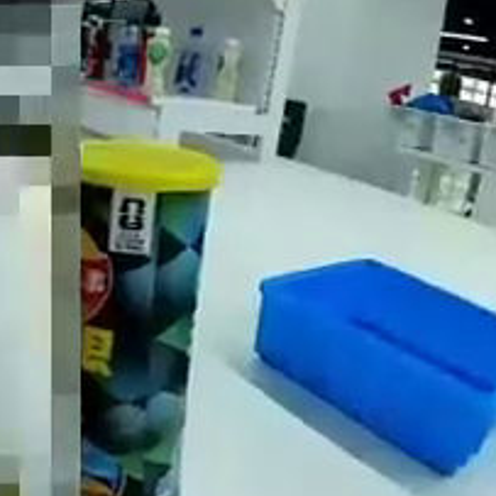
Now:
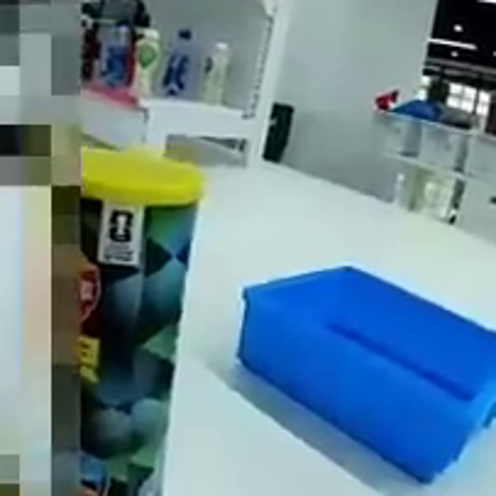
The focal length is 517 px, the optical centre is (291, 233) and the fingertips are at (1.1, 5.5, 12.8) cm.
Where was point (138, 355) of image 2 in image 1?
[153, 347]
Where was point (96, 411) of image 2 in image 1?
[110, 407]
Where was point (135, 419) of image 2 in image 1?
[151, 414]
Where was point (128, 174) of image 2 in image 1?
[139, 163]
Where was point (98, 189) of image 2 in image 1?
[108, 177]
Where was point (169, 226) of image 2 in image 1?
[182, 214]
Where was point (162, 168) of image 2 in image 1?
[175, 156]
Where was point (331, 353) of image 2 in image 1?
[350, 346]
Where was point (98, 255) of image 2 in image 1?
[109, 244]
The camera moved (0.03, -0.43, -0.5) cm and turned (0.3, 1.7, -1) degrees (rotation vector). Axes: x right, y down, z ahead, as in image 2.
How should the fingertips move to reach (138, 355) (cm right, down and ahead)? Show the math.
In image 1: (153, 347)
Lens distortion: small
Without the rotation = (153, 347) rotated by (-0.3, -1.7, 1) degrees = (134, 348)
Parallax in y = 348 − 355 = -7 px, too small to triangulate
Depth ≈ 21.3 cm
Right of the camera ≈ -6.7 cm
Down from the camera ≈ 5.3 cm
From the fingertips = (right, down, depth) − fingertips = (-6.7, 5.3, 21.3) − (1.1, 5.5, 12.8) = (-7.8, -0.2, 8.5) cm
Is that point where the fingertips would close? no
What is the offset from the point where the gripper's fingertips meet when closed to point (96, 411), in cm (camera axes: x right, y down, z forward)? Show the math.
In image 1: (110, 407)
Lens distortion: too large to triangulate
Depth ≈ 21.4 cm
Right of the camera ≈ -8.9 cm
Down from the camera ≈ 8.1 cm
From the fingertips = (right, down, depth) − fingertips = (-8.9, 8.1, 21.4) − (1.1, 5.5, 12.8) = (-10.0, 2.6, 8.6) cm
Is that point where the fingertips would close? no
